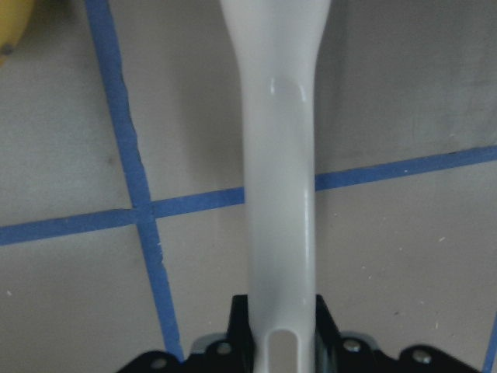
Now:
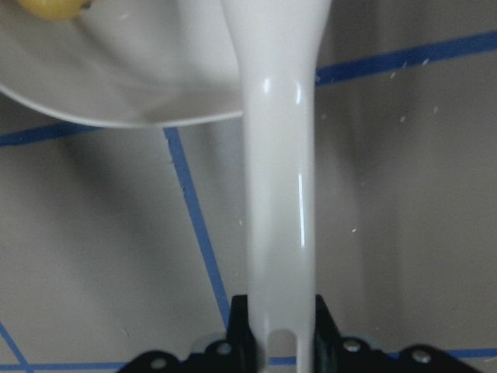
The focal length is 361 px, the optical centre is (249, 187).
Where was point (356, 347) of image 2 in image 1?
on the gripper
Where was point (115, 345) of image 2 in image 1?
out of view
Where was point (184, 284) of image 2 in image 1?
out of view
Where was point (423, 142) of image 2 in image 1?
[7, 324]
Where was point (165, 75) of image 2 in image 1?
out of view
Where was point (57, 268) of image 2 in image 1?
out of view
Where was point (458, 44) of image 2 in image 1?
[10, 230]
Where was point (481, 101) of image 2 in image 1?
[58, 282]
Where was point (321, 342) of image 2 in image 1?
on the gripper
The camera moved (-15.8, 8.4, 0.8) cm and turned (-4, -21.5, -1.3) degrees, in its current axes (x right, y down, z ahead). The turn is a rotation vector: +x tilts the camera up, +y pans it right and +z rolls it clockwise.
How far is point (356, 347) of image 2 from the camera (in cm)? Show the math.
Match in image 1: it moves with the camera, so can't triangulate
Depth: about 11.1 cm
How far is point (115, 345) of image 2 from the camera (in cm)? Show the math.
Match in image 1: out of view, so can't triangulate
Depth: about 34.7 cm
